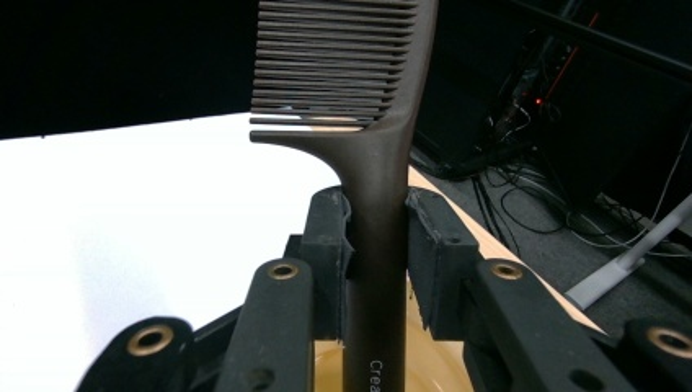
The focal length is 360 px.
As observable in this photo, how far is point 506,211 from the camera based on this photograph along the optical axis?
1471 mm

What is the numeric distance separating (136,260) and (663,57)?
90.9 cm

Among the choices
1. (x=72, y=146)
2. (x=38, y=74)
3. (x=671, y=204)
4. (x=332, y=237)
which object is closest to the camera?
(x=332, y=237)

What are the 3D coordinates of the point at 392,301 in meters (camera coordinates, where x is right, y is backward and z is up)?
(0.013, -0.096, -0.029)

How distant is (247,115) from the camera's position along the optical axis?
408 mm

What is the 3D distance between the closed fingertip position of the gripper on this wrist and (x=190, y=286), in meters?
0.170

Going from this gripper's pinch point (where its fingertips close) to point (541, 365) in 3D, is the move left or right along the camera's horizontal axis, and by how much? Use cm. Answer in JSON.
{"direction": "right", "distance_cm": 1.8}

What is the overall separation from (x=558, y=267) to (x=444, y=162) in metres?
0.596

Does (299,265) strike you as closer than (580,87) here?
Yes

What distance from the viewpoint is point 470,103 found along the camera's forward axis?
55.51 inches

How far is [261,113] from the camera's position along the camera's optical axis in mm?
94

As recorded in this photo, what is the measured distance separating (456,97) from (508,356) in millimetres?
1517

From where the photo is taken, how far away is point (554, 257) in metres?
1.307

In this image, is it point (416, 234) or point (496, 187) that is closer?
point (416, 234)

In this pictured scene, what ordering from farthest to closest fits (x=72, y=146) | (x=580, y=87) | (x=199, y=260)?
1. (x=580, y=87)
2. (x=72, y=146)
3. (x=199, y=260)

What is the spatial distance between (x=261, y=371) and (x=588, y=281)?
145.6 cm

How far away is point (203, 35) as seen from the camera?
42.7cm

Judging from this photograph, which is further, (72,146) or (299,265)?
(72,146)

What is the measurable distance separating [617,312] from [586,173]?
0.507m

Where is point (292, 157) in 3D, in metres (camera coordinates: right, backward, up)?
(-0.054, -0.364, 0.039)

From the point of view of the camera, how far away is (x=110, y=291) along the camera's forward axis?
8.58 inches

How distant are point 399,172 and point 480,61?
142.1cm

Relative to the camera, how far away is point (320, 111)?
9.4 cm

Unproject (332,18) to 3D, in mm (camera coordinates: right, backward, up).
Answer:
(-3, -91, 45)

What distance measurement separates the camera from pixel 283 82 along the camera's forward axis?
93 millimetres

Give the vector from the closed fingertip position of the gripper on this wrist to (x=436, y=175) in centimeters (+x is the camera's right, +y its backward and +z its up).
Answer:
(38.8, -143.2, 9.3)

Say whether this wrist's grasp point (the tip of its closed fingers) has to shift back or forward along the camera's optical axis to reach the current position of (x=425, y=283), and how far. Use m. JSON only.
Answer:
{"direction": "back", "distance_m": 0.031}
